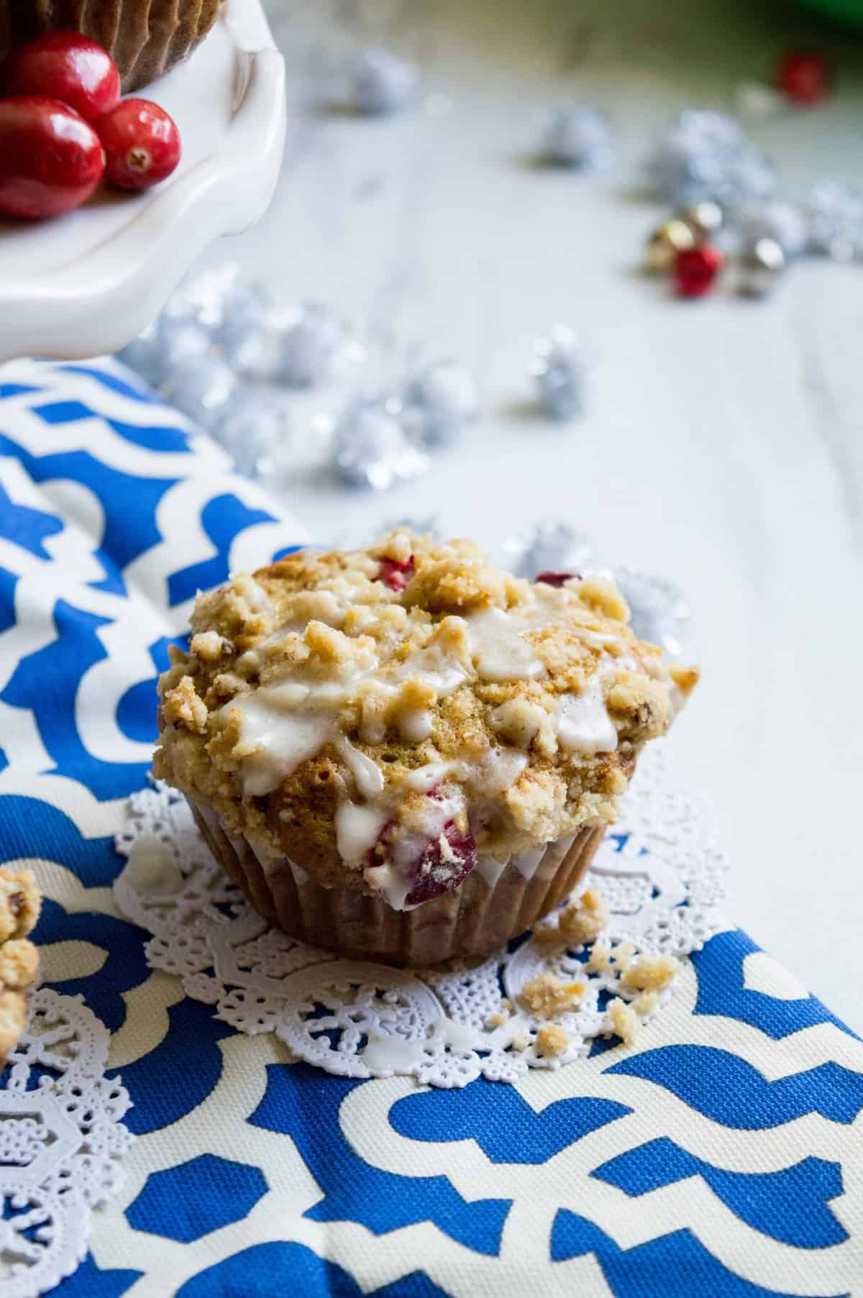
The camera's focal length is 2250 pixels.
**Question:** The muffin seen at (408, 740) is how far from the camera? (in inches)
**Answer:** 13.8

**Question:** What's the distance from my viewpoint to the fresh cranberry seen at (432, 861)? (in inches)
**Answer:** 13.5

**Question:** Check whether the spot at (743, 675) lies at a greater depth than the white paper doily seen at (411, 1002).
**Answer:** Yes.

**Question:** In three-dimensional space, how far apart are the fresh cranberry seen at (432, 861) and the white paper doily seen at (411, 1002)? (in inches)
**Answer:** 1.3

**Question:** Distance of the brown paper muffin liner seen at (391, 927) from camera < 30 in?
**Answer:** Yes.

**Question:** distance from camera to the spot at (352, 830)? (in inches)
**Answer:** 13.5

